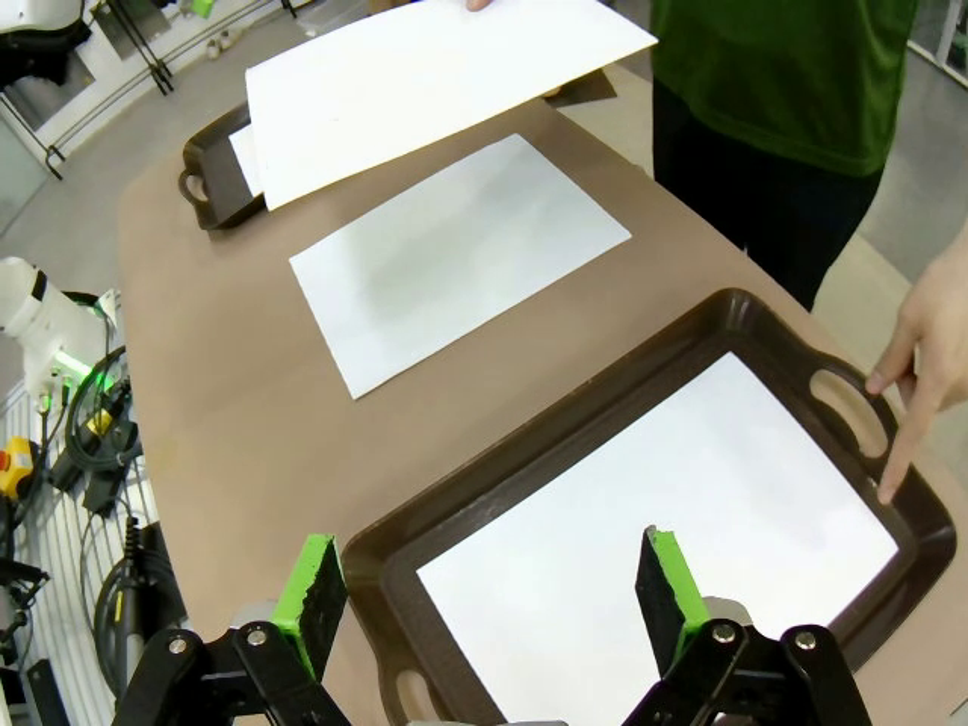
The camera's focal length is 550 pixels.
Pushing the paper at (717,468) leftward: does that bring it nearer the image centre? Yes.
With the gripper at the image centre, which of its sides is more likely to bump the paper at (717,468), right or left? Right.
